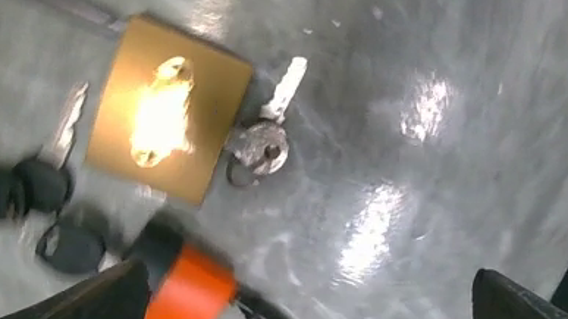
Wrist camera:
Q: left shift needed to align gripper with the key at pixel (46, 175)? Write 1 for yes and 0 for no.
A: 1
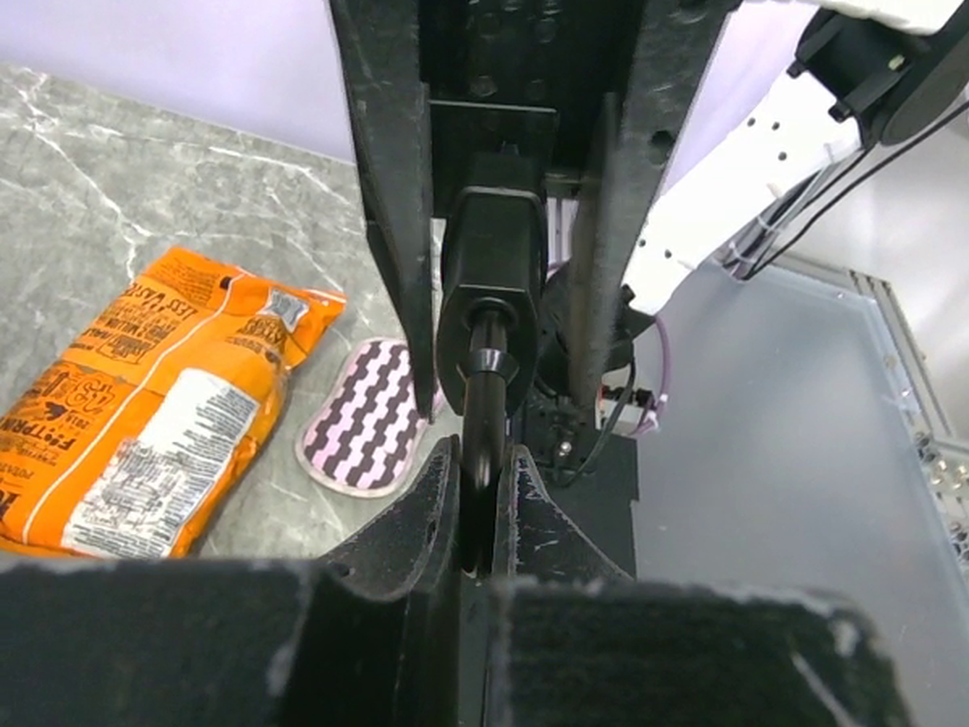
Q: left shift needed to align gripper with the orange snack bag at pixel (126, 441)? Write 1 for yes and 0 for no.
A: 1
